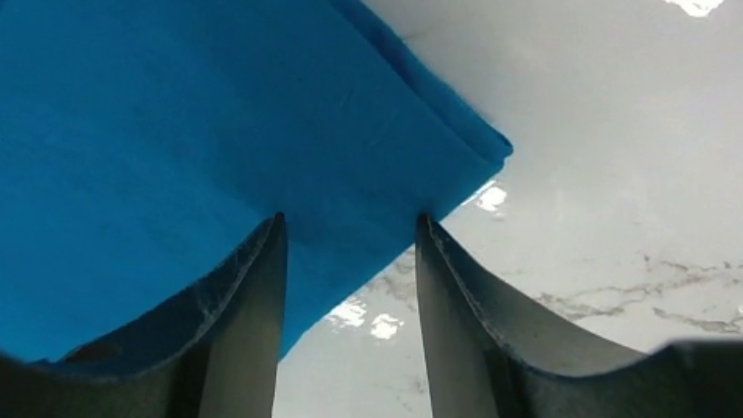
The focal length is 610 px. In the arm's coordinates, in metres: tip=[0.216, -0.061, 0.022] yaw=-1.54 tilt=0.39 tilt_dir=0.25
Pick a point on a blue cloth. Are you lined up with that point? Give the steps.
Blue cloth: pixel (116, 72)
Spot straight below the gripper: (353, 211)
Offset right in the picture ≈ -0.056 m
Offset up in the picture ≈ 0.037 m
Picture right, in the arm's axes = (cos(yaw), sin(yaw)) = (cos(-1.54), sin(-1.54)) = (0.031, -1.000)
Picture up, in the arm's axes = (-sin(yaw), cos(yaw)) = (1.000, 0.031)
Move = offset right × picture right + offset up × picture up = -0.056 × (0.031, -1.000) + 0.037 × (1.000, 0.031) = (0.035, 0.057) m
Goal = tip + move = (0.216, -0.061) + (0.035, 0.057) = (0.251, -0.004) m
Length of the move = √(0.035² + 0.057²) = 0.067 m
Lined up (within 0.02 m)? 0.067 ≥ 0.02, so no
